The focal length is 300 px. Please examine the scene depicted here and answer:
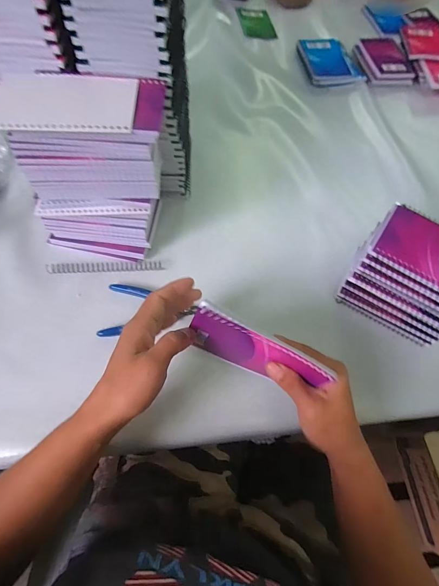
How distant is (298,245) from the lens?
452 millimetres

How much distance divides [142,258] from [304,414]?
281 mm

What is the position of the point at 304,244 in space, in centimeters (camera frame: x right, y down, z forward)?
(12.7, -7.2, 45.3)

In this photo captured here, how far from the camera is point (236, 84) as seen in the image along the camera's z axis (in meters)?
0.613

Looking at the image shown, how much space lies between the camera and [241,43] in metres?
0.667

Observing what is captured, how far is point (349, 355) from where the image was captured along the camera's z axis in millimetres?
380

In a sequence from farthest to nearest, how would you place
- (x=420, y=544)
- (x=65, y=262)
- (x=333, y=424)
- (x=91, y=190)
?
(x=420, y=544), (x=65, y=262), (x=91, y=190), (x=333, y=424)

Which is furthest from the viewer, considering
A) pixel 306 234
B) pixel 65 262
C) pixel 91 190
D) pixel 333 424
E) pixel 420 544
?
pixel 420 544

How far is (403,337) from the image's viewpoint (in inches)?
15.34

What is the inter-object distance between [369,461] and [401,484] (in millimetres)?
826

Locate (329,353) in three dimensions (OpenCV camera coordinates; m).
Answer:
(0.140, 0.077, 0.384)

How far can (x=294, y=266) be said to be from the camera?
0.437 metres

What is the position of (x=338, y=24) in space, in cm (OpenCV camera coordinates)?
(28.2, -63.7, 73.2)

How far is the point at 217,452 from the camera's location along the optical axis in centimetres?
43.7

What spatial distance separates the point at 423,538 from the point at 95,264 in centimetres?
107.2

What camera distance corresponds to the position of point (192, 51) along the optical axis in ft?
2.124

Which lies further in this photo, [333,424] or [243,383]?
[243,383]

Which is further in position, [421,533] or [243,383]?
[421,533]

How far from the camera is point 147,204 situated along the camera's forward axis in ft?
1.187

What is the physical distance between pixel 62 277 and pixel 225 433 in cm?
28.6

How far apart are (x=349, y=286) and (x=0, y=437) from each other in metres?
0.488

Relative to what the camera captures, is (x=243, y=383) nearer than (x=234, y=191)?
Yes

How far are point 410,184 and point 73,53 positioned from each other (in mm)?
508
